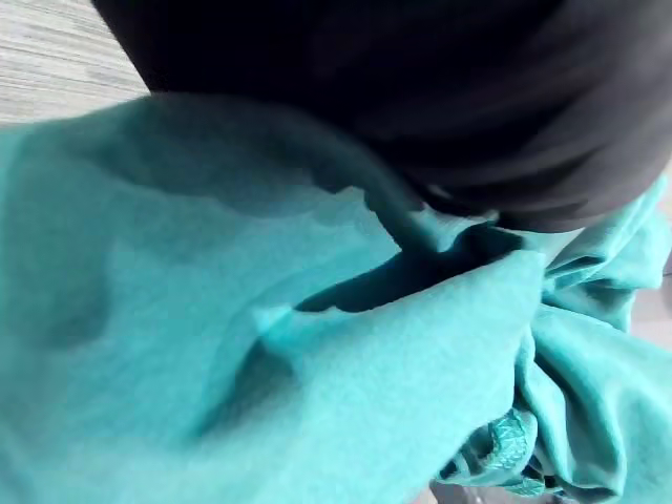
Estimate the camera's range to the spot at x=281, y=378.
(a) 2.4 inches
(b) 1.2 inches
(a)
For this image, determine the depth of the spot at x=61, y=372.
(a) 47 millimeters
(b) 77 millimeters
(a)
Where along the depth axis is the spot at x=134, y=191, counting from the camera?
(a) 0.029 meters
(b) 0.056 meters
(b)
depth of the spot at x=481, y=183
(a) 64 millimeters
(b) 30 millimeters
(a)
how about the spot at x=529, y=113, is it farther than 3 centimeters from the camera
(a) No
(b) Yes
(b)
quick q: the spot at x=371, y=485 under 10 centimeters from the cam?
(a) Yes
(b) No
(a)
